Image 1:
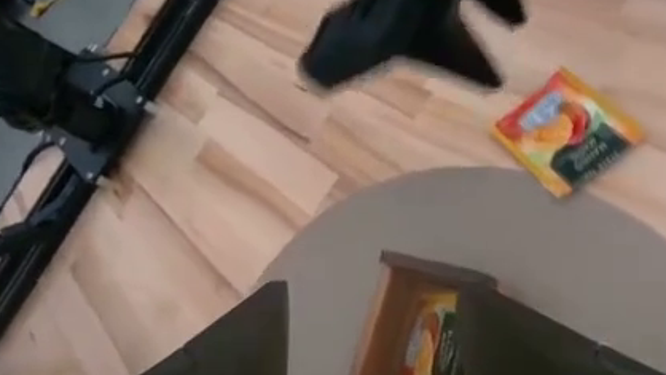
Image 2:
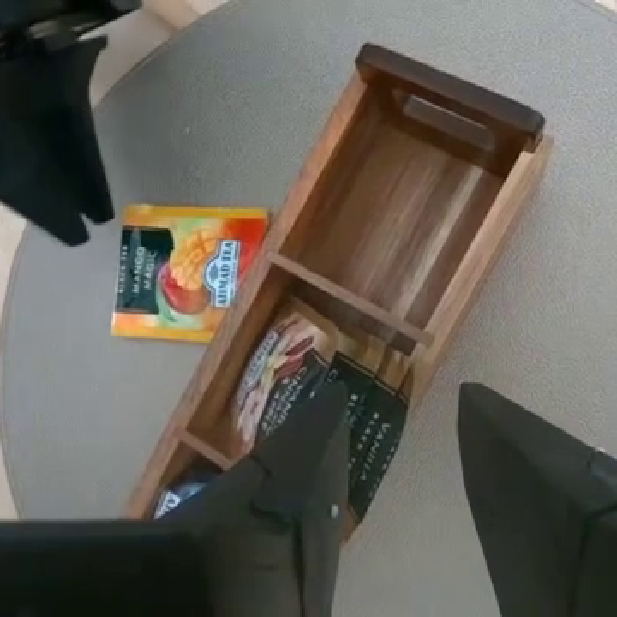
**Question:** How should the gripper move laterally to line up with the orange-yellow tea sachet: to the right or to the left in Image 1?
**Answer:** Right.

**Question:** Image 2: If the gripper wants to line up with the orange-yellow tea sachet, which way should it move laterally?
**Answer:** Left.

